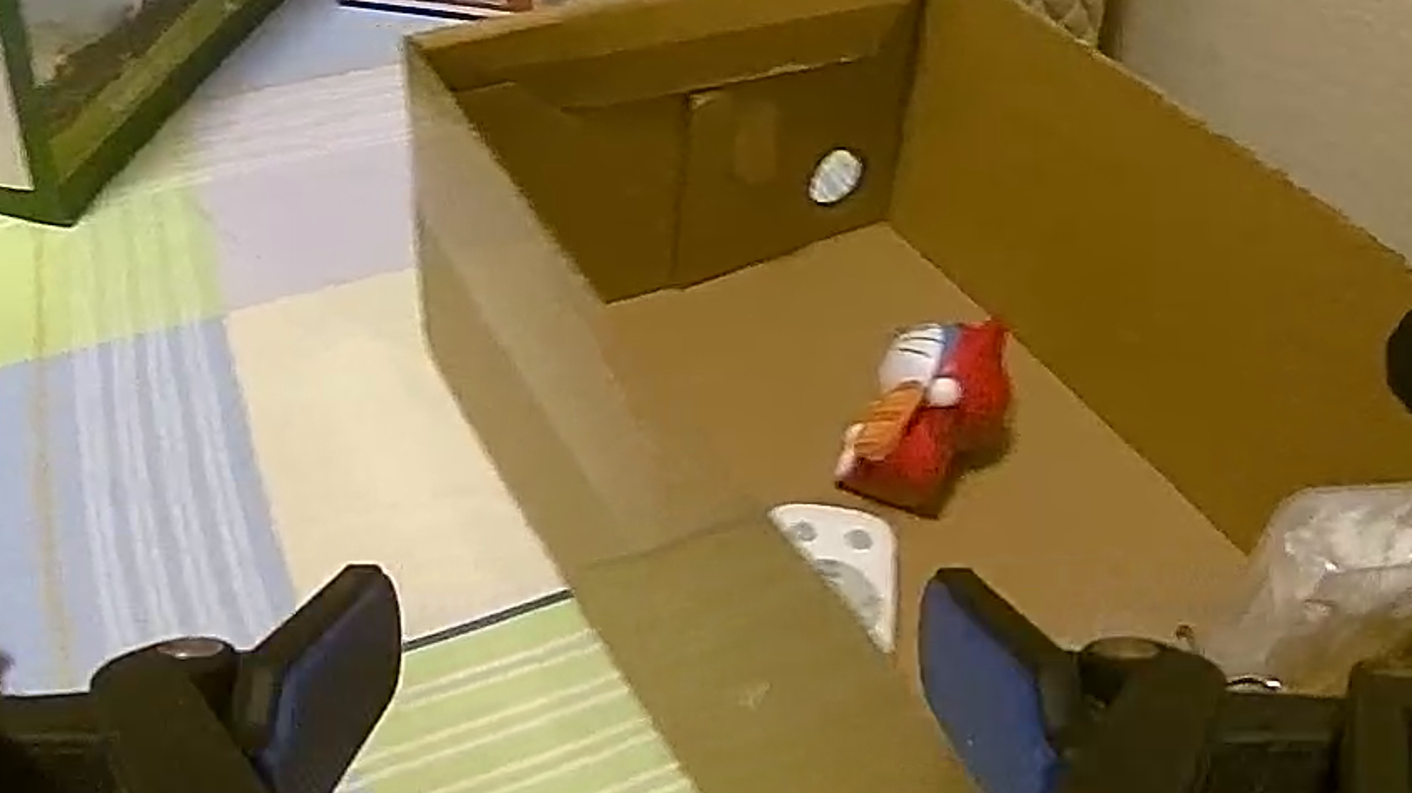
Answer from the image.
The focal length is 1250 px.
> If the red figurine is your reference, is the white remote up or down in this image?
down
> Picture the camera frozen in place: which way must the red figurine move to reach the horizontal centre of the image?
left
